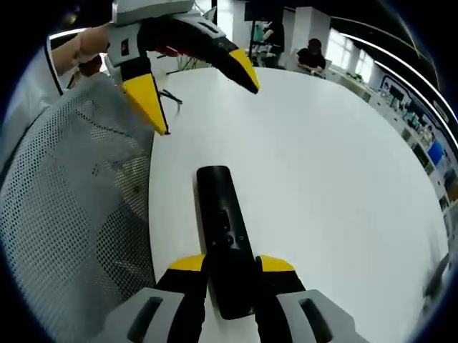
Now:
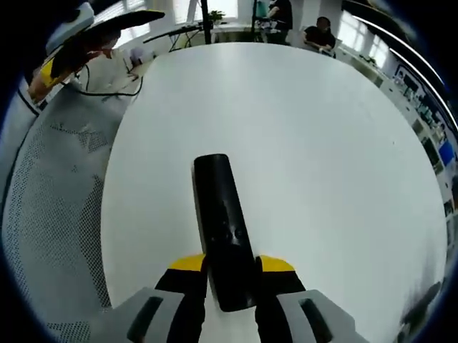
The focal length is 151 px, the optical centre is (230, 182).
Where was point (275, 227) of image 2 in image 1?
[338, 223]
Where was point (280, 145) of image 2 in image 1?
[323, 160]
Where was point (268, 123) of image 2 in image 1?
[308, 142]
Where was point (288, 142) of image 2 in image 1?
[327, 158]
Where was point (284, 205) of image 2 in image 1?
[339, 205]
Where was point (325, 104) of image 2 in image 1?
[340, 126]
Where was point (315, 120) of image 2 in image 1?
[338, 140]
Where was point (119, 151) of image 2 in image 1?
[164, 160]
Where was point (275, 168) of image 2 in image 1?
[325, 179]
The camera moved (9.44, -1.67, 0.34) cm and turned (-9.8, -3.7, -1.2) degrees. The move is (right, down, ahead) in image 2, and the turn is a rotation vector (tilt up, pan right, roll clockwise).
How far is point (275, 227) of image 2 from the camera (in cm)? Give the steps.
Match in image 1: (338, 223)
Lens distortion: too large to triangulate
Depth by eye ≈ 13.8 cm
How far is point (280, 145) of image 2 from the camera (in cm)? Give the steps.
Match in image 1: (323, 160)
Lens distortion: too large to triangulate
Depth by eye ≈ 18.1 cm
